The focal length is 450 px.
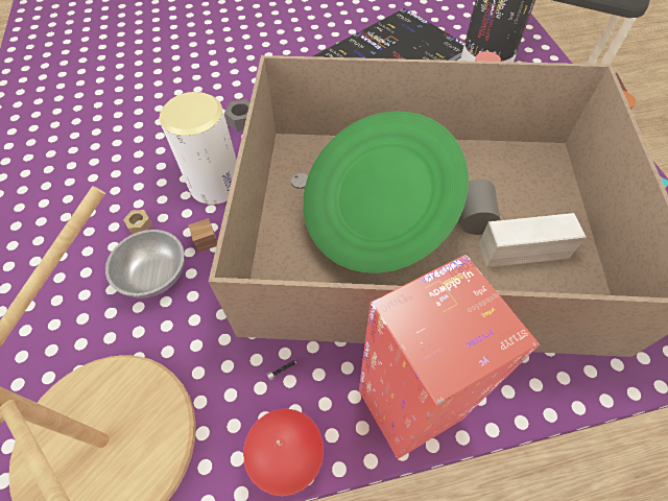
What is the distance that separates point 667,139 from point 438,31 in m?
1.359

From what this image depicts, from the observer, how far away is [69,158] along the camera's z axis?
0.609 metres

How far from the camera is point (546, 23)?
2.015 m

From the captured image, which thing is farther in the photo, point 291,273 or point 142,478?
point 291,273

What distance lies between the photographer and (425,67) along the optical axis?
52.5 centimetres

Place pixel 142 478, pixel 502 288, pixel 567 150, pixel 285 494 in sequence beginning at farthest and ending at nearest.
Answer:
1. pixel 567 150
2. pixel 502 288
3. pixel 142 478
4. pixel 285 494

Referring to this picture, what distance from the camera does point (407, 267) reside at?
509 mm

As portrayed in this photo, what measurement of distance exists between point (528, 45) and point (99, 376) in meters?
0.764

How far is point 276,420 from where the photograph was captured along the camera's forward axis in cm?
37.1

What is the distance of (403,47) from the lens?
71.2 centimetres

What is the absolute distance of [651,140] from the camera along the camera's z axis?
1.623m

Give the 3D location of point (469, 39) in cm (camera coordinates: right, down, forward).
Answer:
(19.4, -30.3, 64.9)

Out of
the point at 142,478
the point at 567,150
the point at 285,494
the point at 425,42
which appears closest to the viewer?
the point at 285,494

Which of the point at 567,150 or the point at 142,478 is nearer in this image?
the point at 142,478

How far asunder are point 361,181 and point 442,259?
127mm

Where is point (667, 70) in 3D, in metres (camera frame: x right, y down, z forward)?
(1.347, -0.728, 1.831)

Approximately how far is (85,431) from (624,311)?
17.71 inches

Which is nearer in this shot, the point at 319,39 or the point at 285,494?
the point at 285,494

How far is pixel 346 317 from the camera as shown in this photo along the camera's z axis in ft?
1.357

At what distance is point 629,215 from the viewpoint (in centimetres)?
46.0

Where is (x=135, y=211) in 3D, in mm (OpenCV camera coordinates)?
(-238, -47, 542)

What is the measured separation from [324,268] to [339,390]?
136 mm

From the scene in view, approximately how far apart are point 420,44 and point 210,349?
561 mm
